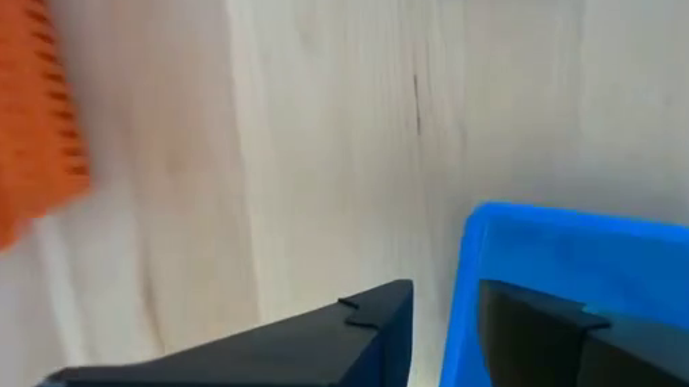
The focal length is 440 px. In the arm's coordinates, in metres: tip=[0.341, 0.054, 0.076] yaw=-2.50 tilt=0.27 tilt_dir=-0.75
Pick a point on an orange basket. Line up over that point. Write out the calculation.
Orange basket: at (29, 158)
Where the gripper would land: (439, 251)
Error right in the picture ≈ -0.135 m
Error up in the picture ≈ 0.038 m
Picture right, in the arm's axes = (cos(yaw), sin(yaw)) = (cos(-2.50), sin(-2.50)) = (-0.801, -0.598)
Picture up, in the arm's axes = (-sin(yaw), cos(yaw)) = (0.598, -0.801)
Move = error right · picture right + error up · picture up = -0.135 · (-0.801, -0.598) + 0.038 · (0.598, -0.801) = (0.131, 0.050) m
Target = tip + move = (0.341, 0.054) + (0.131, 0.050) = (0.472, 0.104) m
Length of the move = √(0.131² + 0.050²) = 0.140 m
Lined up before the move (within 0.02 m)? 0.140 ≥ 0.02, so no
